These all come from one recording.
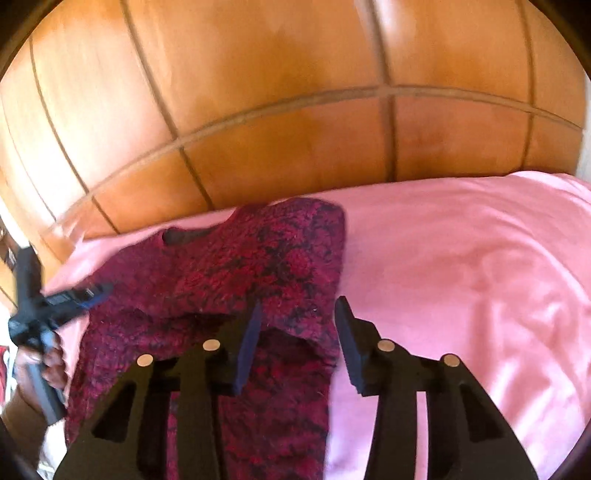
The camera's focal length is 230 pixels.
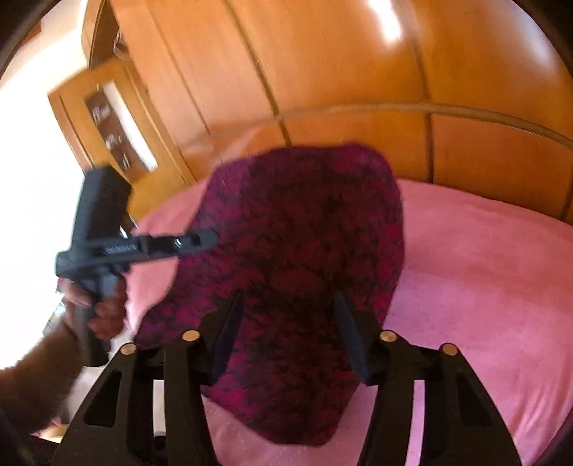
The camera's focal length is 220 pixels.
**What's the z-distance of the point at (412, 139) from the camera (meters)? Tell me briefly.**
Approximately 0.395 m.

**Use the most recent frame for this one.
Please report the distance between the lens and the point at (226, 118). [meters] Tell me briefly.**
Maybe 0.692 m.

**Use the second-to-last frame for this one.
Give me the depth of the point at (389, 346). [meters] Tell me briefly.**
Depth: 0.073 m.

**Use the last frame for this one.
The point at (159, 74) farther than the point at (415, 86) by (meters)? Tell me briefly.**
0.380 m more distance.

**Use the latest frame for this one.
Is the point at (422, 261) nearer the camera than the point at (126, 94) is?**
yes

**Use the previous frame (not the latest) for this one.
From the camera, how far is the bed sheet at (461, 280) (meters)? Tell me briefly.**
Depth: 0.195 m.

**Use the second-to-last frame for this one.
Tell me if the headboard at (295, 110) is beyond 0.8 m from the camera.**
no

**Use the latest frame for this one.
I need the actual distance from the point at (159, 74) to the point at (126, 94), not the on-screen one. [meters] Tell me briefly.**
The distance is about 1.500 m.

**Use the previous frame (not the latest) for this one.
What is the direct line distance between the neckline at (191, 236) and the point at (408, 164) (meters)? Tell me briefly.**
Around 0.440 m.

